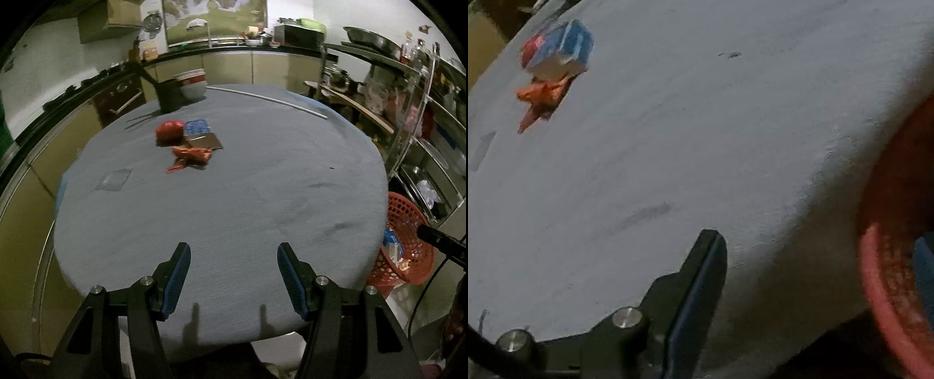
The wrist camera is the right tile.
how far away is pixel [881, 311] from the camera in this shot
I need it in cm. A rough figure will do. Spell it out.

Nineteen centimetres.

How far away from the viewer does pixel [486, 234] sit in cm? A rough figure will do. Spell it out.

Thirty-eight centimetres.

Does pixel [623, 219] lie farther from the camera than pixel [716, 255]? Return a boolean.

True

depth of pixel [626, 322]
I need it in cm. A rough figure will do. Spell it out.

Nine centimetres.

